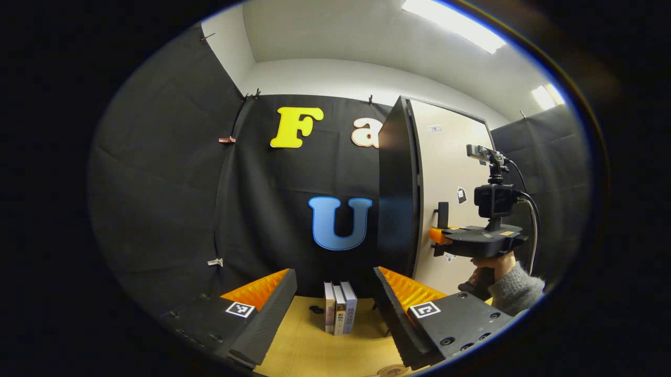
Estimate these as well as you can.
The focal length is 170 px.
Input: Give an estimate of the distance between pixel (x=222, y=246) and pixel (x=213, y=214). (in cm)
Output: around 19.0 cm
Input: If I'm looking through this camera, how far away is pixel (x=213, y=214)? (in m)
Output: around 0.671 m
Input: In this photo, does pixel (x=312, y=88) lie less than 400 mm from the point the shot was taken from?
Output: no
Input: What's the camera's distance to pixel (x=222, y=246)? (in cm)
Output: around 67.3 cm
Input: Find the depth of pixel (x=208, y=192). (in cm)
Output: around 63.3 cm
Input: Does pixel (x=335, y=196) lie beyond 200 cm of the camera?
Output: no
